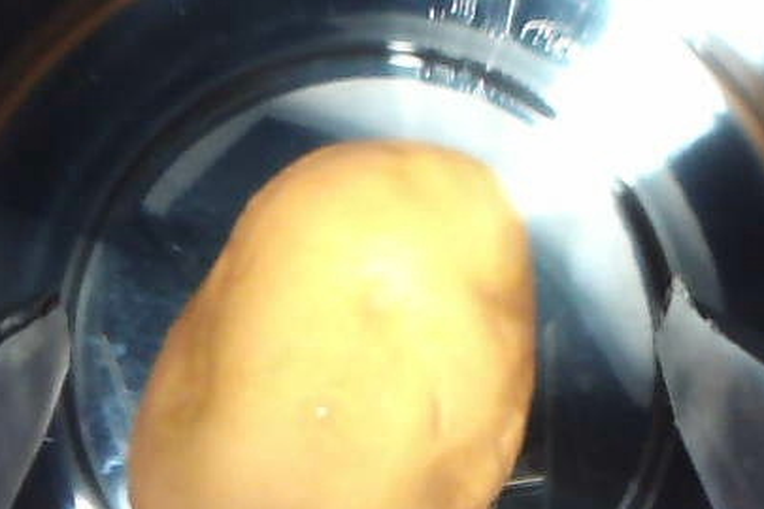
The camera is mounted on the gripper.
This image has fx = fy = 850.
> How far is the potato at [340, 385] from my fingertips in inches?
0.7
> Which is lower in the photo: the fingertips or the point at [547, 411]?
the point at [547, 411]
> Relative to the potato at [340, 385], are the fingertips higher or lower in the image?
higher
